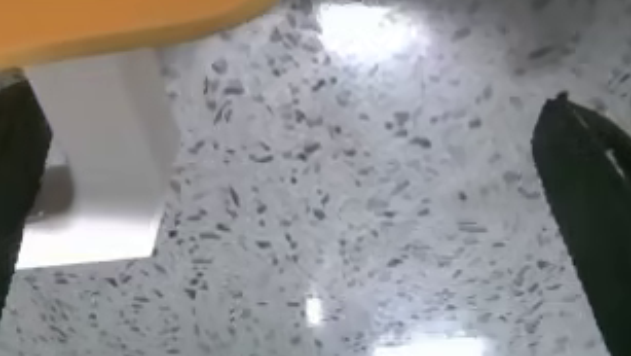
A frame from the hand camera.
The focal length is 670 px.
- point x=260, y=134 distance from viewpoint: 14.9 centimetres
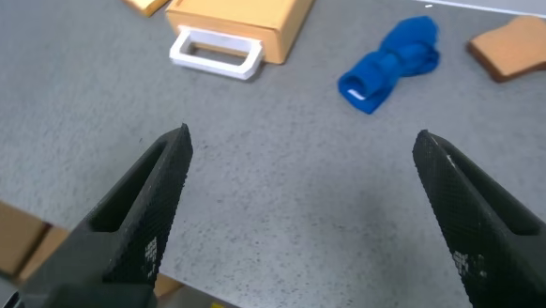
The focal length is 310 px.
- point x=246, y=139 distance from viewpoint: 45.2 centimetres
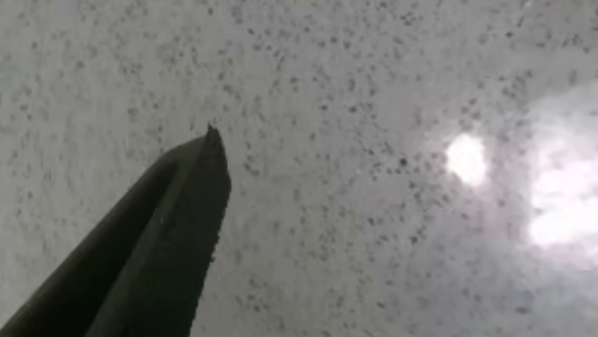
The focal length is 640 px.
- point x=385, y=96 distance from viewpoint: 27.2 centimetres
